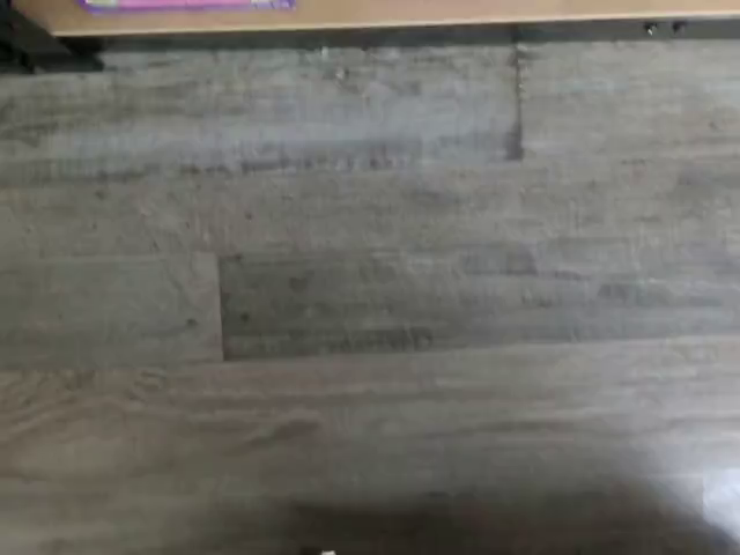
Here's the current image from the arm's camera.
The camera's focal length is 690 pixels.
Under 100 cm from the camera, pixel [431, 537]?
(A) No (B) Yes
B
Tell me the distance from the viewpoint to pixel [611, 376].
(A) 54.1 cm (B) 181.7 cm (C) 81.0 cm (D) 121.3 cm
A
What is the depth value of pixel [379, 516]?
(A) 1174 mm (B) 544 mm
B
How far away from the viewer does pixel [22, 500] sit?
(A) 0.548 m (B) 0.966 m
A
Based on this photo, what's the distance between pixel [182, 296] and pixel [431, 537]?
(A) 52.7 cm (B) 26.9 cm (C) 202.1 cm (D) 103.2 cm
B
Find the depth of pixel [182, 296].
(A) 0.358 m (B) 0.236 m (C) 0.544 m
C
